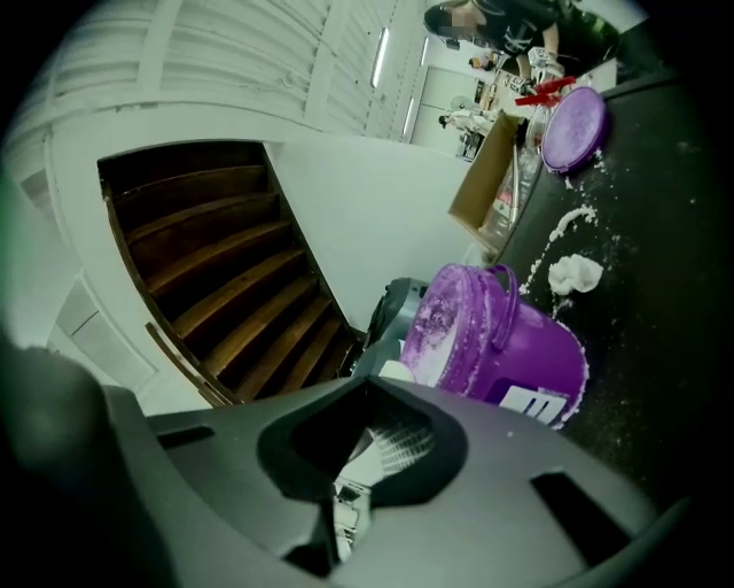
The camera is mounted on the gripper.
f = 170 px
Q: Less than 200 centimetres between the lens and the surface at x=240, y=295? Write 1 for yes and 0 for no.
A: 1
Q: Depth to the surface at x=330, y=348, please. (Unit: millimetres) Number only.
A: 1678
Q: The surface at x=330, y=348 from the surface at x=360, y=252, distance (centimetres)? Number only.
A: 99.1
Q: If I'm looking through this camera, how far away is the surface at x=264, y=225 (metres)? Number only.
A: 1.232
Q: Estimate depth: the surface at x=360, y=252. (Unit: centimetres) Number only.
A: 141.3
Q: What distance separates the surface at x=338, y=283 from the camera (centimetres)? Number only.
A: 164.1
